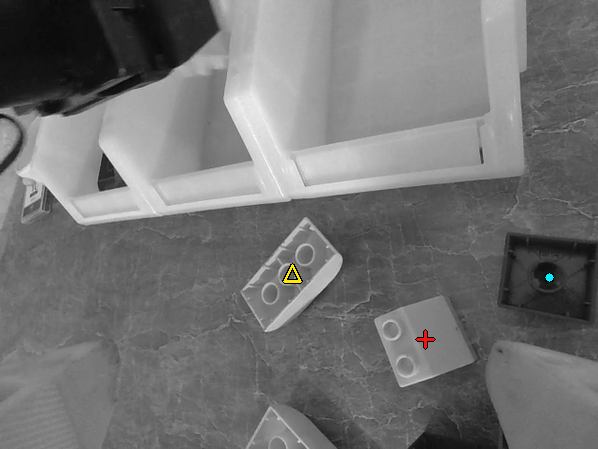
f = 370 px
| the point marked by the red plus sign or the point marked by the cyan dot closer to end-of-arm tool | The point marked by the red plus sign |
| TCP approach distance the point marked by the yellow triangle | 113 mm |
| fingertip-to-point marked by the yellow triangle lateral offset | 7 mm to the left |
